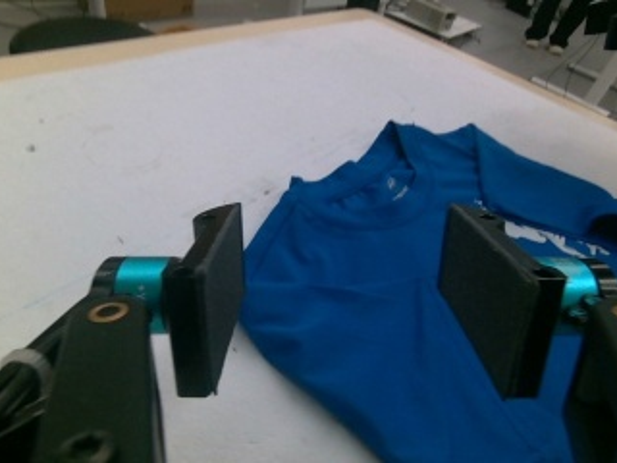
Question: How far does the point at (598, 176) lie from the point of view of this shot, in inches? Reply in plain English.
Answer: Depth: 15.4 inches.

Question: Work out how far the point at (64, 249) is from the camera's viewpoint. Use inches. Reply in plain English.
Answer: Roughly 8.3 inches from the viewpoint.

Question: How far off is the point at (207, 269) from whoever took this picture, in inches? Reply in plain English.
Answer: It's about 3.1 inches away.

